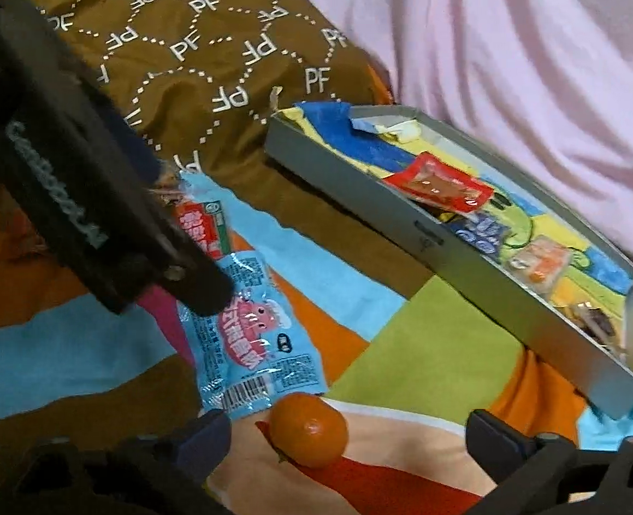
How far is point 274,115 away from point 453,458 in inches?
11.07

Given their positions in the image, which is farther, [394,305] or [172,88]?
[172,88]

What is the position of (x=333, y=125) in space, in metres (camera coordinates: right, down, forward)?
(0.015, -0.130, 0.385)

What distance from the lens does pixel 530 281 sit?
0.747 ft

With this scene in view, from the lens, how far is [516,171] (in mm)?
427

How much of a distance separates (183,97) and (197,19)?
13.2 centimetres

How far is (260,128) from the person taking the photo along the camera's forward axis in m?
0.35

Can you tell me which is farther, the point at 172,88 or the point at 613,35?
the point at 613,35

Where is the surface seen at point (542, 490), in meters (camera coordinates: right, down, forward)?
(0.042, 0.042, 0.058)

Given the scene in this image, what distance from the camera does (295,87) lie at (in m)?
0.36

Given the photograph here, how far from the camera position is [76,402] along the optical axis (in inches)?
5.48

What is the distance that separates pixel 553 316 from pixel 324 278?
0.469ft

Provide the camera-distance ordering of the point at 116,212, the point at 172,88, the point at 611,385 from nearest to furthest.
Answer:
the point at 116,212, the point at 611,385, the point at 172,88

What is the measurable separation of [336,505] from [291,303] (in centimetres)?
11.4

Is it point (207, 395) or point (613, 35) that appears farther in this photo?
point (613, 35)

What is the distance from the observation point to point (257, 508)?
0.14 meters

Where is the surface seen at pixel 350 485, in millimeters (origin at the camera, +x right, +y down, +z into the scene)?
(14, 103, 163)

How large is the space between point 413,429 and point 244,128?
10.86 inches

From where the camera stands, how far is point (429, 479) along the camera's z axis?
172 millimetres

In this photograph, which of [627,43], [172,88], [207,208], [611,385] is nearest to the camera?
[611,385]

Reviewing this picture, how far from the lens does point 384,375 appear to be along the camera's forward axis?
210 millimetres

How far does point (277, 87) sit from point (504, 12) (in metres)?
0.35

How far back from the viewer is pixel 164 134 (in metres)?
0.30
